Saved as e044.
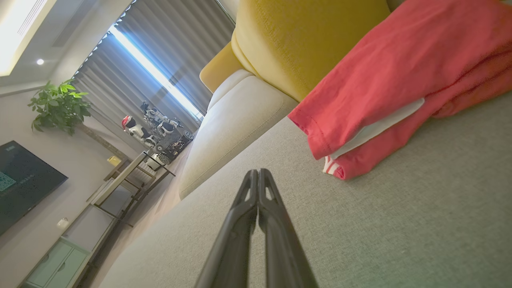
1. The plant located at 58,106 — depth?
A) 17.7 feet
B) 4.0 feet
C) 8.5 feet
C)
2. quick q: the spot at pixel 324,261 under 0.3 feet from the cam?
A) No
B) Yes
A)
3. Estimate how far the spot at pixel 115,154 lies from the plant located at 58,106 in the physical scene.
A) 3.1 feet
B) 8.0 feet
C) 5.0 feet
A)
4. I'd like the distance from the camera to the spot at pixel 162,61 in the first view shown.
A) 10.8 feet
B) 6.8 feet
A)
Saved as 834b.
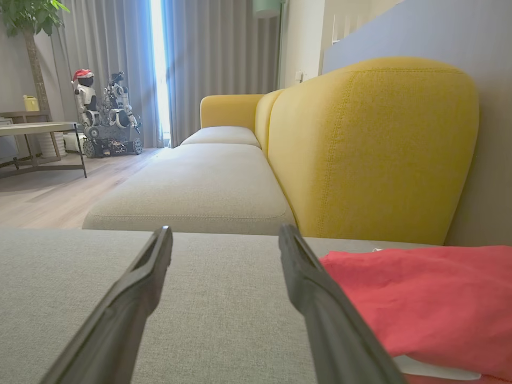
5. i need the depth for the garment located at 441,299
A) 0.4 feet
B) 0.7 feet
B)
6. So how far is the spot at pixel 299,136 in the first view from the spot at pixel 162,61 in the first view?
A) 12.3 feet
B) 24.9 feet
A)
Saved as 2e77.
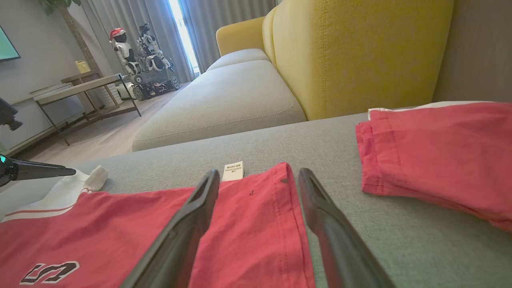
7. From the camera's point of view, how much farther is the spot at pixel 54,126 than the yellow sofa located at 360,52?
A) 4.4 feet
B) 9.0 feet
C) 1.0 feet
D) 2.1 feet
A)
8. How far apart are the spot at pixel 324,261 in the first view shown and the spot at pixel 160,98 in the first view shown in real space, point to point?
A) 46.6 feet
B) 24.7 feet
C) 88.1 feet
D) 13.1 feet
D)
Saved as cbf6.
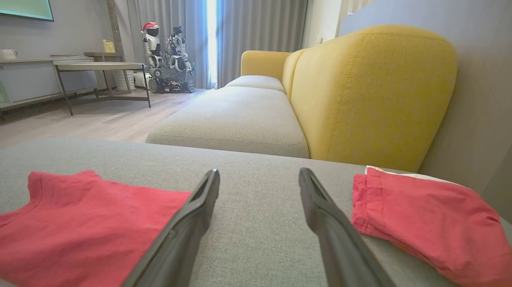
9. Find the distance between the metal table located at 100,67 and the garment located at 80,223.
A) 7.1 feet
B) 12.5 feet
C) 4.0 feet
A)
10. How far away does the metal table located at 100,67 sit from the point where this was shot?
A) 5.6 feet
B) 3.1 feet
A)
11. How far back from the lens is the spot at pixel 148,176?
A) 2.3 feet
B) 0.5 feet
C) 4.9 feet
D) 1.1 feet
D)
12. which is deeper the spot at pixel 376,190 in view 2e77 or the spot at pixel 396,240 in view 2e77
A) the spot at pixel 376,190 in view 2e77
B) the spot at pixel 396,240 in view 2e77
A)
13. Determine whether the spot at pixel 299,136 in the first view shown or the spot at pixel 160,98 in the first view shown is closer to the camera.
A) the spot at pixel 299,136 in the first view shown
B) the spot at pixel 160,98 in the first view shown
A)
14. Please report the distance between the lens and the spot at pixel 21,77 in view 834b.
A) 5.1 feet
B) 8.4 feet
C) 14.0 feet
B)
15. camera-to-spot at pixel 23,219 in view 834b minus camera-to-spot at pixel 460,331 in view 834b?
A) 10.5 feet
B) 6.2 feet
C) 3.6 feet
C)
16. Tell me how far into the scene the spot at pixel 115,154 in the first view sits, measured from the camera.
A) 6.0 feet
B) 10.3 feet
B)
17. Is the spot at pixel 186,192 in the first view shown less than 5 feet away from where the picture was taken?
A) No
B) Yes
B)
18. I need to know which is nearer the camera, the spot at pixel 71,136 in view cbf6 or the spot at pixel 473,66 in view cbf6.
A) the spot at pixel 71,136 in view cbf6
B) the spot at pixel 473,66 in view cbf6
B)
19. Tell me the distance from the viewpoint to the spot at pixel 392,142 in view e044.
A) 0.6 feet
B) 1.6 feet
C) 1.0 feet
A)
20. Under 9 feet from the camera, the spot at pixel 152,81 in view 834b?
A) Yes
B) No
B)
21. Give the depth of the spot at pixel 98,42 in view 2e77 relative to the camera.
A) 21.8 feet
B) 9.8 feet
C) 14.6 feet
B)
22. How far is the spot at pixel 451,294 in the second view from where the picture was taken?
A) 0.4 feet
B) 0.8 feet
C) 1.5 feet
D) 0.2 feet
B)
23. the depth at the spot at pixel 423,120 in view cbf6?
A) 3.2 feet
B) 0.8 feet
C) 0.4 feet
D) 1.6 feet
D)
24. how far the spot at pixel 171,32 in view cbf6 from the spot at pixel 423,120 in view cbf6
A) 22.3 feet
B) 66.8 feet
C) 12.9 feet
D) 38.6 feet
C)
